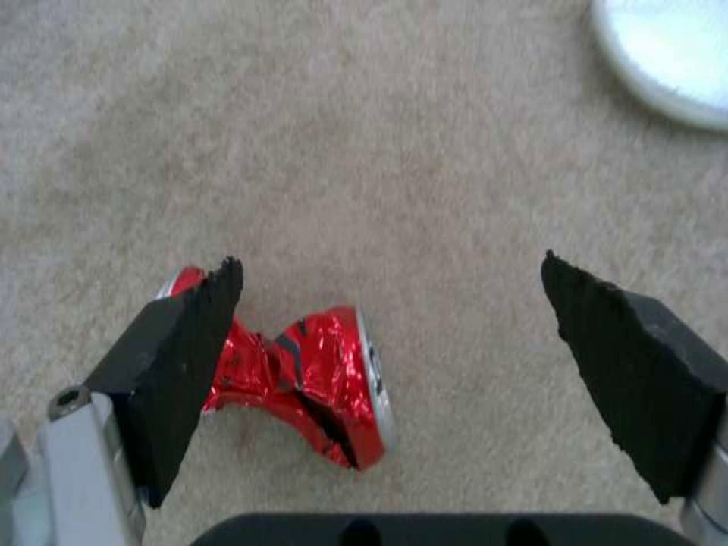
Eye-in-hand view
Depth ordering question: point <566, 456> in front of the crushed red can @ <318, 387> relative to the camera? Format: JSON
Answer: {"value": false}
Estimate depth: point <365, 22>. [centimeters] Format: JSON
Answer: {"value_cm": 26.8}
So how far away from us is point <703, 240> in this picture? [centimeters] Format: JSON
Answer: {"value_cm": 20.9}
